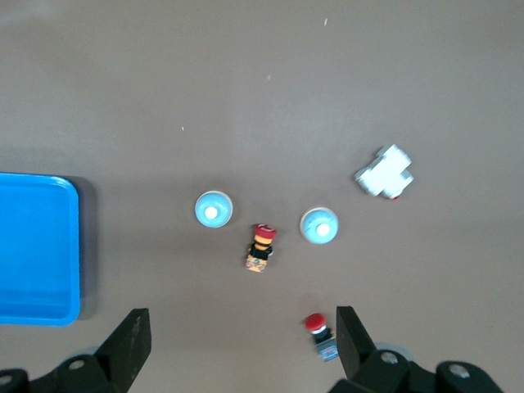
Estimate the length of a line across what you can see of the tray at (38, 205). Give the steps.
Physical size ~ 26.3 cm
Edges: (40, 175), (40, 324)
Size in pixels = 324 - 175 = 149 px
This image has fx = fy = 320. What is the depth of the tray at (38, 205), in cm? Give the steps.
Depth = focal length * physical size / size in pixels = 320 * 26.3 / 149 = 56.5 cm
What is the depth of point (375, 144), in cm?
54.2
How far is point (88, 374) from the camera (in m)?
0.098
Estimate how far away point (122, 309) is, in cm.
57.8
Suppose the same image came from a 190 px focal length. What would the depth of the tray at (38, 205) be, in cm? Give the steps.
Depth = focal length * physical size / size in pixels = 190 * 26.3 / 149 = 33.5 cm
